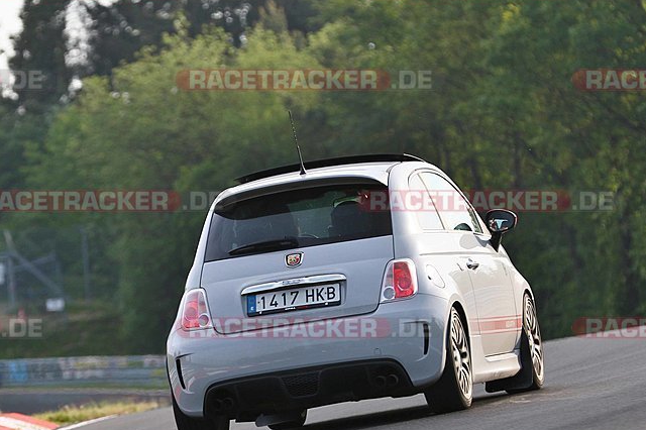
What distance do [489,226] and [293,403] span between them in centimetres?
376

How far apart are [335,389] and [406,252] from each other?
1.01 m

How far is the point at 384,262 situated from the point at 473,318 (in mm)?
1620

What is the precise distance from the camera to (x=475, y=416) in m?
20.0

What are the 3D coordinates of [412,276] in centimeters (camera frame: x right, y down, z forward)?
(58, 40, 1971)

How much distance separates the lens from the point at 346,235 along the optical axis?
20.2 m

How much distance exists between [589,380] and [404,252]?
540 centimetres

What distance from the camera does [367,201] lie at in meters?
20.6

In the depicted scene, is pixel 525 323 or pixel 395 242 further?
pixel 525 323

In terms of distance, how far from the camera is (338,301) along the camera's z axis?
19.6 metres

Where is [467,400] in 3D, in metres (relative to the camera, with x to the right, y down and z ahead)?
(1.00, 1.28, 21.02)

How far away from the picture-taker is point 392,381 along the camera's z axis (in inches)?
776

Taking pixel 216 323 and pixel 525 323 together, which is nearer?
pixel 216 323

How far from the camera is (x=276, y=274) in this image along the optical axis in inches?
784

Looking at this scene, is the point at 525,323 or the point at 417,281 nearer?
the point at 417,281

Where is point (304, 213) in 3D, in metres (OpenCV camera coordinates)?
(-0.13, -0.01, 20.67)

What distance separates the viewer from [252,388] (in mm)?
19790

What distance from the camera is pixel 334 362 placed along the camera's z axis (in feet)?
64.0

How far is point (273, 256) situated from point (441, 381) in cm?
140

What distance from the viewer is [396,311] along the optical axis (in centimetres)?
1950

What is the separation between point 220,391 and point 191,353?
0.35 meters
